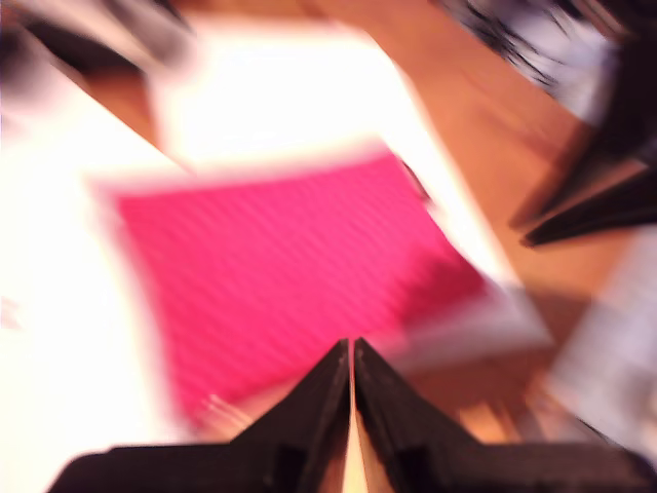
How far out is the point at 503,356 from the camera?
306mm

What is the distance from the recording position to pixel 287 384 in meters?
0.247

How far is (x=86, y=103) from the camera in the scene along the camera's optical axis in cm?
30.5

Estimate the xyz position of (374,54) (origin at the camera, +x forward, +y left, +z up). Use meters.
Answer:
(0.430, -0.036, 0.182)

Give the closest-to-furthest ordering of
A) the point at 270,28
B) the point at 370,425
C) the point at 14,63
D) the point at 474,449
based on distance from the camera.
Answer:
the point at 474,449 → the point at 370,425 → the point at 14,63 → the point at 270,28

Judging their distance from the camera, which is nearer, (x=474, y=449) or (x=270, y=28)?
(x=474, y=449)

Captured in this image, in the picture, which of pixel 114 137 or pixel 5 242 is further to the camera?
pixel 114 137

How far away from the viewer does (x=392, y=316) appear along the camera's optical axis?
0.289 m

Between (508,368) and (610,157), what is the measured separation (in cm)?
15.3

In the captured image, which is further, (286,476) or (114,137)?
(114,137)

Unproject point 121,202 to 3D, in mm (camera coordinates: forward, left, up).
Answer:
(276, 127, 29)

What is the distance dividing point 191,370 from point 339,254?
0.114m

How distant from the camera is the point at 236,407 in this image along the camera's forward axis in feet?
0.769

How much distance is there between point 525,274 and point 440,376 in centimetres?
12.0

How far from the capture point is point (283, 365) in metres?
0.251

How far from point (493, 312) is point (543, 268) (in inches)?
2.88

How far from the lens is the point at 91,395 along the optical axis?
0.221 m

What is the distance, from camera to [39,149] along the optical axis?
0.910 ft

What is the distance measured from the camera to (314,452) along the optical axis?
0.079 metres

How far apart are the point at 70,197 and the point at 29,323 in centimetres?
7.7

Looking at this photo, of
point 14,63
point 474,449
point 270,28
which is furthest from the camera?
point 270,28

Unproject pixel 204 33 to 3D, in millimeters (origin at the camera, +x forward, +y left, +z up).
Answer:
(373, 105, 175)

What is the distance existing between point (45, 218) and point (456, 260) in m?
0.258
